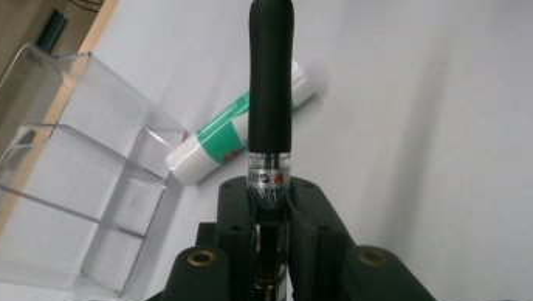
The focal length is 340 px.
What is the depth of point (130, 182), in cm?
21.6
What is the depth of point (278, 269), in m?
0.089
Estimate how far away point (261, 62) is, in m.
0.077
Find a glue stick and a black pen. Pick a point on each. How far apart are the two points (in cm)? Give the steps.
Glue stick: pixel (209, 148), depth ≈ 20.0 cm
Black pen: pixel (265, 31), depth ≈ 7.5 cm
Difference in the image plane ≈ 2.4 cm
Depth difference = 20.0 - 7.5 = 12.5 cm
Total distance = √(difference in the image plane² + depth difference²) = √(2.4² + 12.5²) = 12.7 cm
